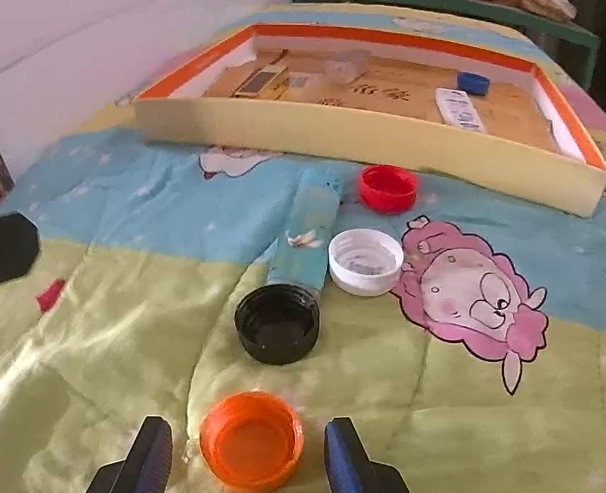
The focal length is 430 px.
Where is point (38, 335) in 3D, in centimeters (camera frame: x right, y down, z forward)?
(-11.2, 3.5, 15.3)

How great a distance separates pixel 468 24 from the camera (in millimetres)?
648

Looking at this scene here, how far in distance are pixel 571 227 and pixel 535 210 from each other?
0.023 metres

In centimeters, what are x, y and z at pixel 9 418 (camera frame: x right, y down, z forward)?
(-11.0, 6.1, 12.2)

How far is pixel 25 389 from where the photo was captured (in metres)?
0.132

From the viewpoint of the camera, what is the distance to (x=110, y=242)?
19.8cm

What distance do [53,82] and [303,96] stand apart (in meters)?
0.205

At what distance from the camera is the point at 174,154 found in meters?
0.256

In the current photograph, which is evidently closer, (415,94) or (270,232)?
(270,232)

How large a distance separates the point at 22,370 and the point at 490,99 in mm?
383

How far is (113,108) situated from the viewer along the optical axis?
338 mm

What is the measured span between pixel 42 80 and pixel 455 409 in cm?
35.6

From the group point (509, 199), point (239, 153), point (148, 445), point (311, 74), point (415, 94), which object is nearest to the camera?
point (148, 445)

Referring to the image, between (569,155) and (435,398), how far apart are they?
8.99 inches

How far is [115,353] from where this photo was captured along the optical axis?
5.81 inches

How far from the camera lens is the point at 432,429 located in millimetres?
126

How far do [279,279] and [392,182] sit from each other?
3.79 inches

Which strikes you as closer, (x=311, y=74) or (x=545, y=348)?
(x=545, y=348)

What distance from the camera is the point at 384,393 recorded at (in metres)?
0.137

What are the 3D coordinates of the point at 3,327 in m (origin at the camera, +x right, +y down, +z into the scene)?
(-0.135, 0.032, 0.156)

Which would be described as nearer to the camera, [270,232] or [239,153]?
[270,232]

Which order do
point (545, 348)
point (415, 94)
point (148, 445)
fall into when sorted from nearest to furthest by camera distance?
1. point (148, 445)
2. point (545, 348)
3. point (415, 94)

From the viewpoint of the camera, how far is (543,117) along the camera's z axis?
0.316 meters
